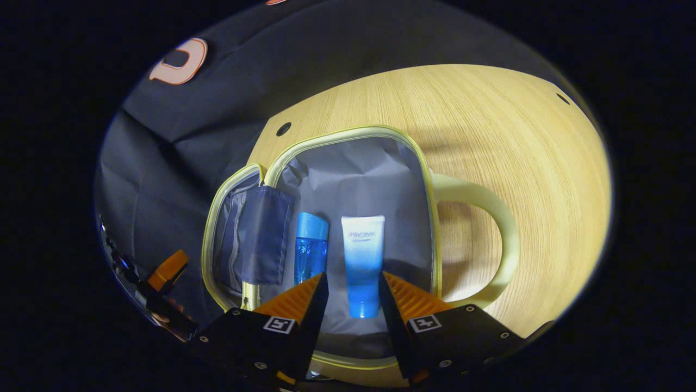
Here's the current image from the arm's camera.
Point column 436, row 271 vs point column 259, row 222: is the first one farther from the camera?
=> no
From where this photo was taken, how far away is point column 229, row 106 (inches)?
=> 13.7 inches
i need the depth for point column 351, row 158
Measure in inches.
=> 8.3 inches
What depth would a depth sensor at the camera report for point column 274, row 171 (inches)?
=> 8.7 inches
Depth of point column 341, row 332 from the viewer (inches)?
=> 6.0 inches
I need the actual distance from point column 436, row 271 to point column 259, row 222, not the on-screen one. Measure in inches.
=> 7.6 inches
